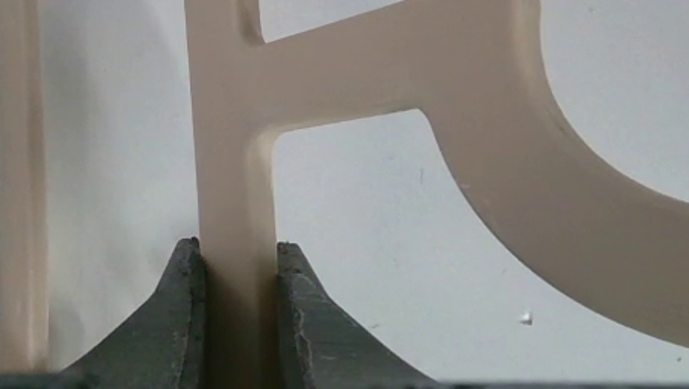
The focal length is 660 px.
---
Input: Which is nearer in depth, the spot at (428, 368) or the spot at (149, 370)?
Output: the spot at (149, 370)
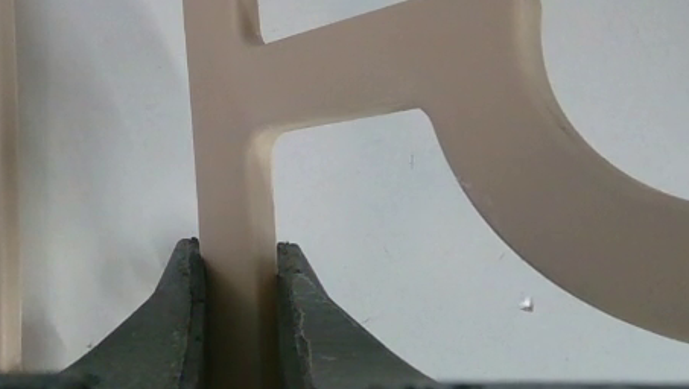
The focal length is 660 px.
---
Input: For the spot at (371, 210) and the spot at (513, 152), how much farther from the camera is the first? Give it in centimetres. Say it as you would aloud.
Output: twelve centimetres
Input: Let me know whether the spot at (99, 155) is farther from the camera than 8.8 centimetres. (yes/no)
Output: yes
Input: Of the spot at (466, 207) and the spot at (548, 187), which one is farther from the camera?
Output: the spot at (466, 207)
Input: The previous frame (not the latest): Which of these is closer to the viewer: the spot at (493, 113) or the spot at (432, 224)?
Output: the spot at (493, 113)
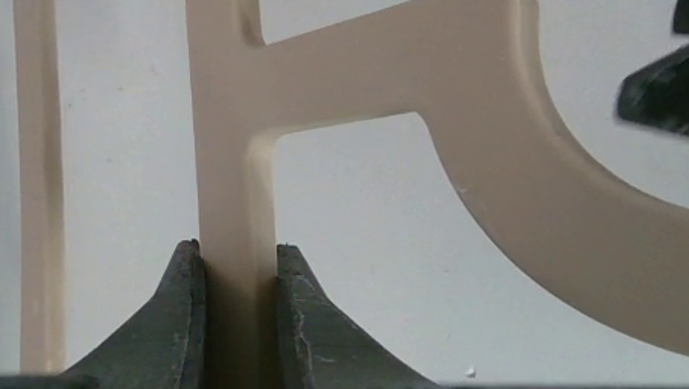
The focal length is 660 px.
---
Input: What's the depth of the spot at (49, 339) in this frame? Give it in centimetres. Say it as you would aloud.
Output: twenty-six centimetres
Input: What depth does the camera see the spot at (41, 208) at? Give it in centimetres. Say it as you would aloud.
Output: twenty-seven centimetres
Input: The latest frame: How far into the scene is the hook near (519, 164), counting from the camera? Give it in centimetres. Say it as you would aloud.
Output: ten centimetres
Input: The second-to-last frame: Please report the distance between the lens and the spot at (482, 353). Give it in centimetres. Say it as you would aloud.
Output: twenty-three centimetres
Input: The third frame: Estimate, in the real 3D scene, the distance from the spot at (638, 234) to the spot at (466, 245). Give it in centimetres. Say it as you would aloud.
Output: twenty-two centimetres
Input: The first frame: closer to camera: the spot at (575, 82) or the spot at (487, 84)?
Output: the spot at (487, 84)
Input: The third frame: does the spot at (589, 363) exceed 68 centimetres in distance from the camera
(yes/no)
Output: no
